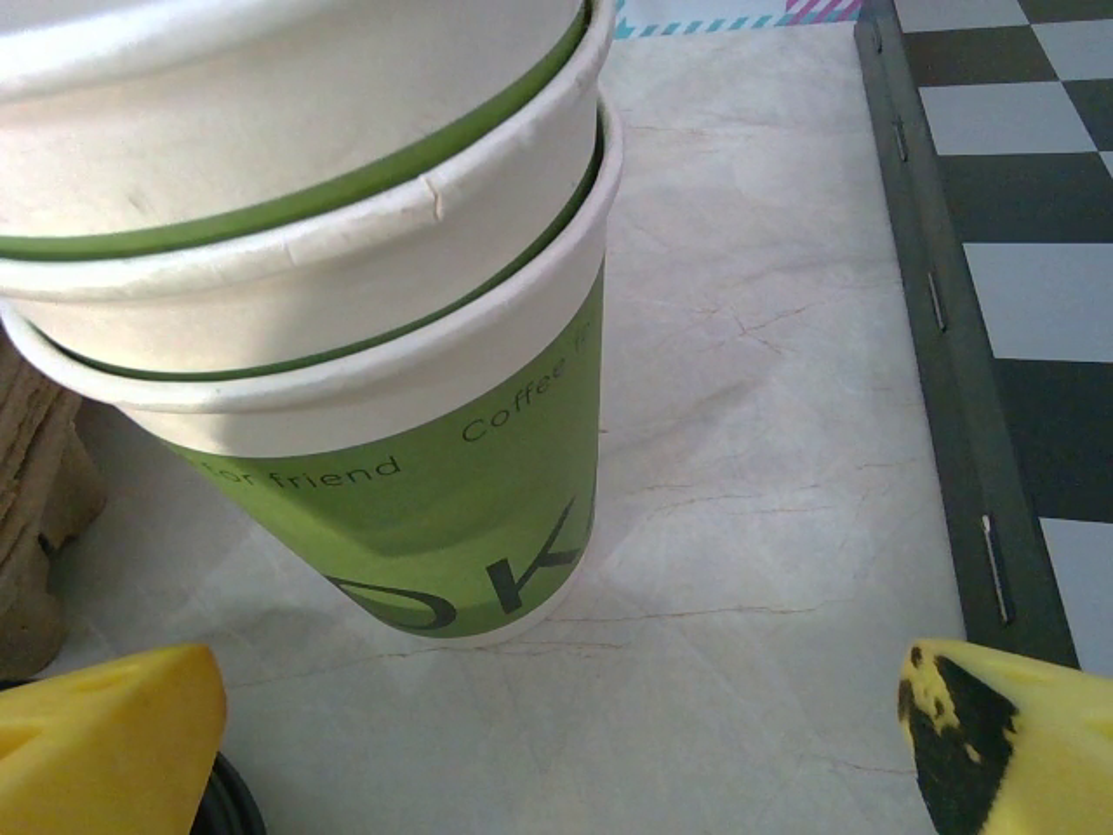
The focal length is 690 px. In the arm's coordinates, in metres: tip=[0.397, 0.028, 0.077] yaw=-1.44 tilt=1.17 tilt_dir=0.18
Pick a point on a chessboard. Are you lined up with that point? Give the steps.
Chessboard: at (1026, 261)
Going straight down, the gripper lands at: (593, 791)
Error right in the image ≈ 0.113 m
Error up in the image ≈ 0.102 m
Image right, in the arm's axes = (cos(yaw), sin(yaw)) = (cos(-1.44), sin(-1.44)) = (0.130, -0.991)
Image up, in the arm's axes = (-sin(yaw), cos(yaw)) = (0.991, 0.130)
Move = error right × image right + error up × image up = 0.113 × (0.130, -0.991) + 0.102 × (0.991, 0.130) = (0.116, -0.099) m
Target = tip + move = (0.397, 0.028) + (0.116, -0.099) = (0.513, -0.071) m
Length of the move = √(0.116² + (-0.099)²) = 0.153 m
Lined up (within 0.02 m)? 0.153 ≥ 0.02, so no
